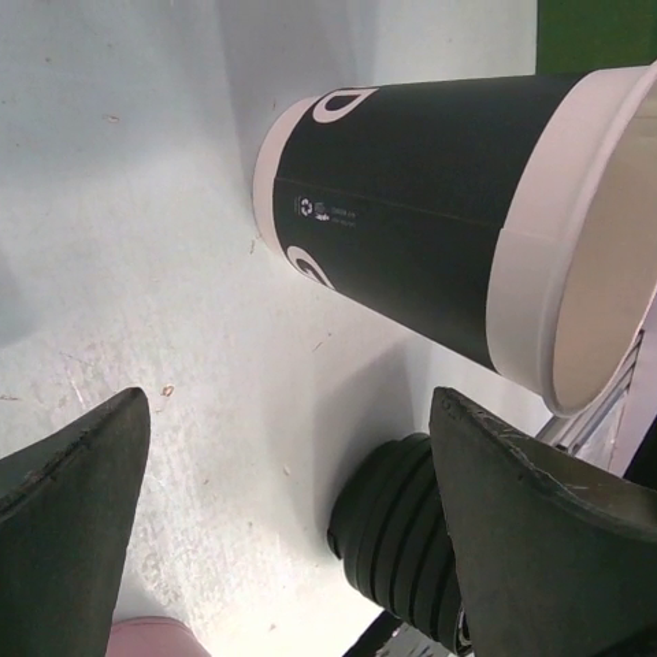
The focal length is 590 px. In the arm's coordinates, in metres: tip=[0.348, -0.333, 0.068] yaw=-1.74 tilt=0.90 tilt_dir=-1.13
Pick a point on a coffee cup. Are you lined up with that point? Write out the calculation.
Coffee cup: at (423, 219)
Spot straight below the gripper: (158, 337)
Gap right in the picture ≈ 0.030 m
Gap up in the picture ≈ 0.045 m
Picture right, in the arm's axes = (cos(yaw), sin(yaw)) = (cos(-1.74), sin(-1.74)) = (-0.168, -0.986)
Picture up, in the arm's axes = (-sin(yaw), cos(yaw)) = (0.986, -0.168)
Move = gap right · picture right + gap up · picture up = 0.030 · (-0.168, -0.986) + 0.045 · (0.986, -0.168) = (0.039, -0.037) m
Target = tip + move = (0.348, -0.333) + (0.039, -0.037) = (0.387, -0.370) m
Length of the move = √(0.039² + (-0.037)²) = 0.054 m
Lined up (within 0.02 m)? 0.054 ≥ 0.02, so no
